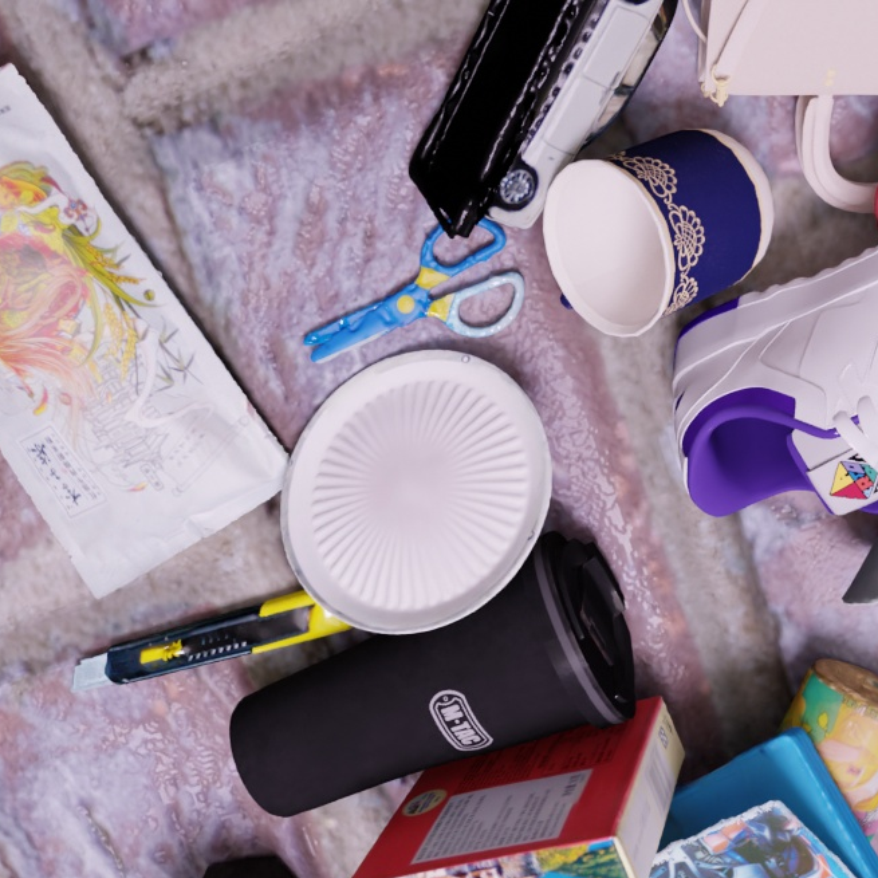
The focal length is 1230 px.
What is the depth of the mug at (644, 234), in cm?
61.1
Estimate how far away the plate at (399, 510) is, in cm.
65.0
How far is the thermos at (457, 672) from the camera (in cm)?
66.9
